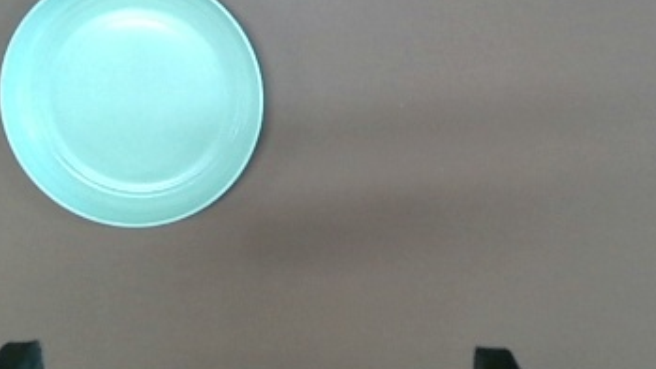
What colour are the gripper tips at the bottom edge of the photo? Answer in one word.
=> Black
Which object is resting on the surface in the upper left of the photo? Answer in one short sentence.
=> A round plate is resting on the surface.
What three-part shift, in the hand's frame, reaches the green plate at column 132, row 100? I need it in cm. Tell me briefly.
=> 12.6 cm left, 1.0 cm up and 41.0 cm forward in the gripper frame.
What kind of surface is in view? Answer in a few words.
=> A plain, greyish-brown flat surface
